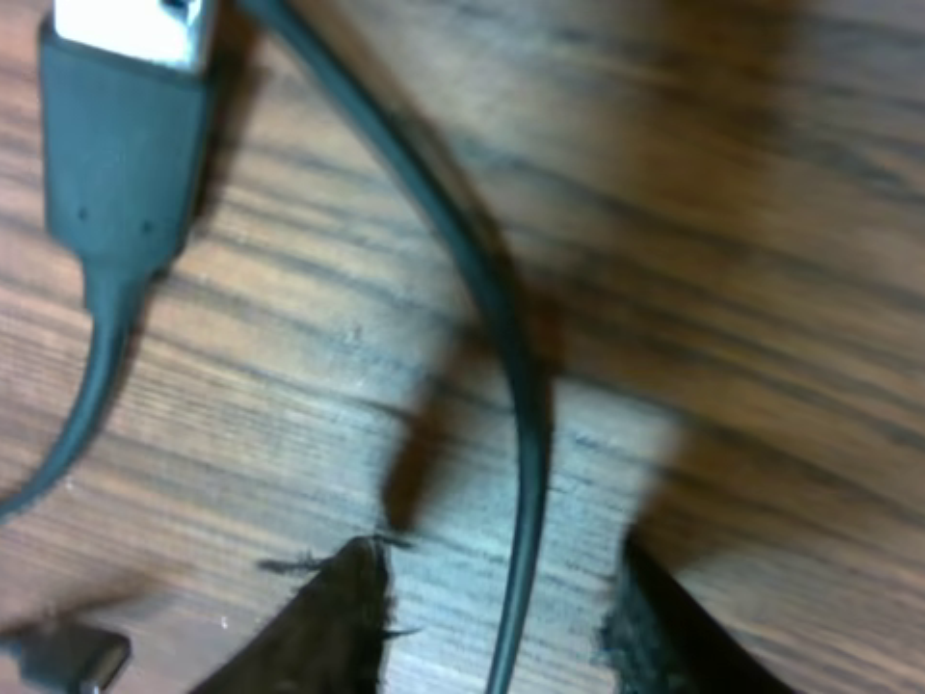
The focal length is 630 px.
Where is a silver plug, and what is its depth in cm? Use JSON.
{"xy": [149, 29], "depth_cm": 6.3}
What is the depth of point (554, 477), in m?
0.09
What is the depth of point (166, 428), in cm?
9.7
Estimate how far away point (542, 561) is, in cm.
9.6
